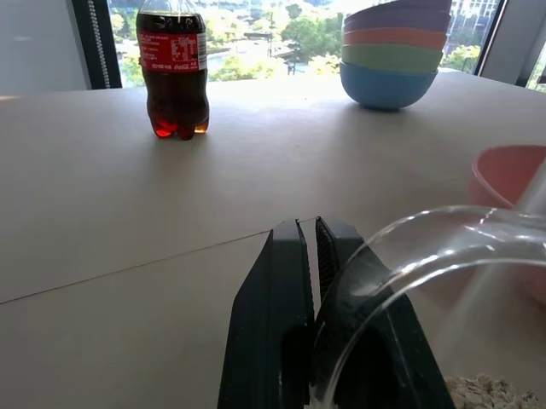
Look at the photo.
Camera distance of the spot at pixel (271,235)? 3.3 inches
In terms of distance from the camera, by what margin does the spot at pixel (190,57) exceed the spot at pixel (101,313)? 5.8 inches
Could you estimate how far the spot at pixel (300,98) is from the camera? 20.5 inches
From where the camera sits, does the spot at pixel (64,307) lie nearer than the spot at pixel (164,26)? yep
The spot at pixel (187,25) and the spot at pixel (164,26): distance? 0.8 inches
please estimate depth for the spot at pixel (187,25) 11.6 inches
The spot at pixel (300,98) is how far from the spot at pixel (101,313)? 17.3 inches
